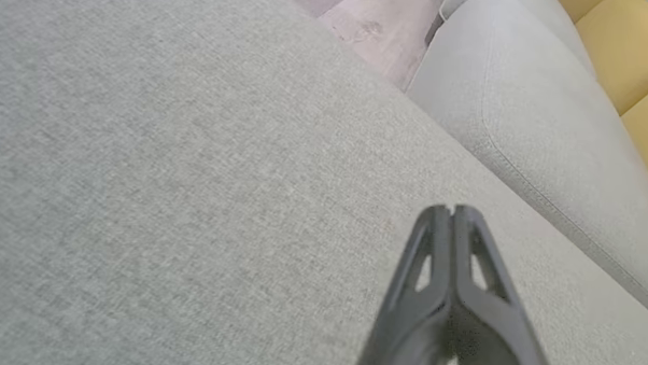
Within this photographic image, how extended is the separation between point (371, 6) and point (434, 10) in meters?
0.57

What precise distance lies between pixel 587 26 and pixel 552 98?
1829mm

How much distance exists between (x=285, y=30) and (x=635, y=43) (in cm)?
186.5

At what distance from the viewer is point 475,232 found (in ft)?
0.30

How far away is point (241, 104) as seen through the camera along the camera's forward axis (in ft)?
0.86

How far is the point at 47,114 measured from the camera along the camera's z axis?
19.9 cm

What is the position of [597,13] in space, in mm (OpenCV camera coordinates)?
(1304, -825, 2320)

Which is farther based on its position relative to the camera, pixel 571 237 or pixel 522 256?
pixel 571 237

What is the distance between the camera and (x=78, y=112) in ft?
0.68

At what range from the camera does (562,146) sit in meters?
0.68

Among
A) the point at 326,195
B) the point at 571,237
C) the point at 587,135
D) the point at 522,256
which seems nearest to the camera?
the point at 326,195

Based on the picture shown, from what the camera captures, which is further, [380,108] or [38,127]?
[380,108]

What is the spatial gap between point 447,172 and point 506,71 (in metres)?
0.52

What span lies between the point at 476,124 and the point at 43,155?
1.739 feet

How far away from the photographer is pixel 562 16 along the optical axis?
196.9 cm

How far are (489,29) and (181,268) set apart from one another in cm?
99.6

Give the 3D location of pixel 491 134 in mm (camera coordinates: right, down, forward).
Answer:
(204, -60, 623)

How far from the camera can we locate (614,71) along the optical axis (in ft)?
5.67

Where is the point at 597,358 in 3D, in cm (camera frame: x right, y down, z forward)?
(17.2, 11.3, 30.6)

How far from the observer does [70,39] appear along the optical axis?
22.9 centimetres

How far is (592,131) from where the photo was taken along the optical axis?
83.8cm

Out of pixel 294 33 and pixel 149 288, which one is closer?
pixel 149 288

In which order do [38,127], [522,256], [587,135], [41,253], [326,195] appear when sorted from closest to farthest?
[41,253], [38,127], [326,195], [522,256], [587,135]
